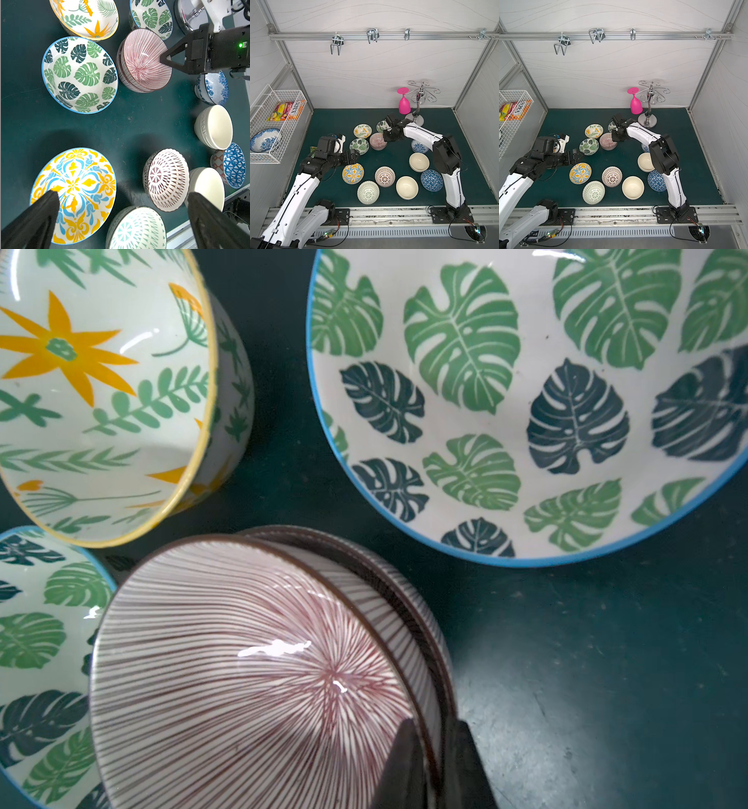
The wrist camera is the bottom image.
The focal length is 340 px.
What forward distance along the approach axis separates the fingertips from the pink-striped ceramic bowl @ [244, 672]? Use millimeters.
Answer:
33
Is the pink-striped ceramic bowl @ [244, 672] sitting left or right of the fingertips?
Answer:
left
